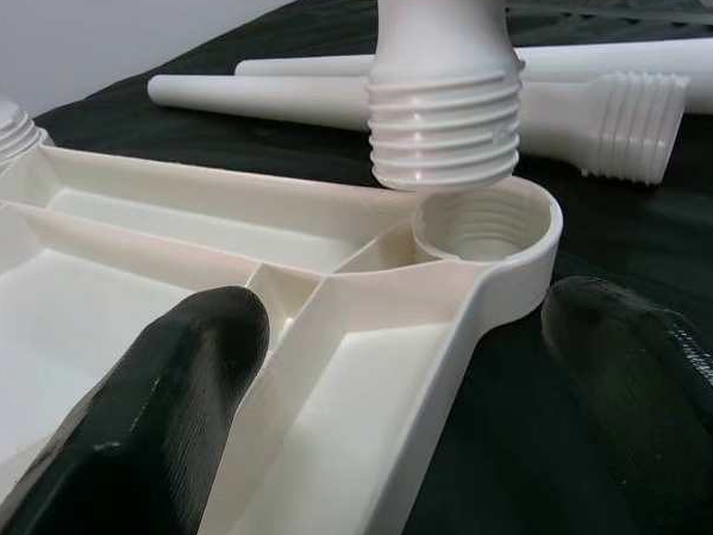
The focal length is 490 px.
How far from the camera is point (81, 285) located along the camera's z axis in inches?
9.36

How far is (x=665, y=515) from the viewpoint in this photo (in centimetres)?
6.5

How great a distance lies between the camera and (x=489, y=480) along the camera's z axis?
0.123 m

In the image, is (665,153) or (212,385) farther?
(665,153)

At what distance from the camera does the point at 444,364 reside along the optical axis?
132mm

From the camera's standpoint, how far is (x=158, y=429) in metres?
0.059

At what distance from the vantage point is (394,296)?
160 millimetres

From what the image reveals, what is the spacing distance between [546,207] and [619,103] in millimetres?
73

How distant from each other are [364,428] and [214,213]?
0.152 meters

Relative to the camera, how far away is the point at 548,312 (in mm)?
99

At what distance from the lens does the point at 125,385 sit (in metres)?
0.063

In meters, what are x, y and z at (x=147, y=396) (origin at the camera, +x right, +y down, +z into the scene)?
(-0.026, 0.016, 0.060)

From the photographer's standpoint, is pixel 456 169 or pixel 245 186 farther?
pixel 245 186

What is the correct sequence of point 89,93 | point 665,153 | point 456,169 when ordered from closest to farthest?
point 456,169, point 665,153, point 89,93

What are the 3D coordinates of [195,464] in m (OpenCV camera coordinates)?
(-0.023, 0.028, 0.069)

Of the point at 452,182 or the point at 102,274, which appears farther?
the point at 102,274

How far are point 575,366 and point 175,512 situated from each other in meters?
0.072

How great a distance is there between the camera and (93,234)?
236 mm

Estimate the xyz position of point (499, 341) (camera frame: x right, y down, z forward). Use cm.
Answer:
(4.9, 2.5, 16.2)

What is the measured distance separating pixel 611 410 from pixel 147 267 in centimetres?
20.2

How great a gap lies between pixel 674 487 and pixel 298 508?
0.309 ft

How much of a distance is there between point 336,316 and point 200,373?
0.314 ft

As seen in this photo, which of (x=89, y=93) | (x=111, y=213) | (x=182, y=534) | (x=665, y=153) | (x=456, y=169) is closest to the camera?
(x=182, y=534)
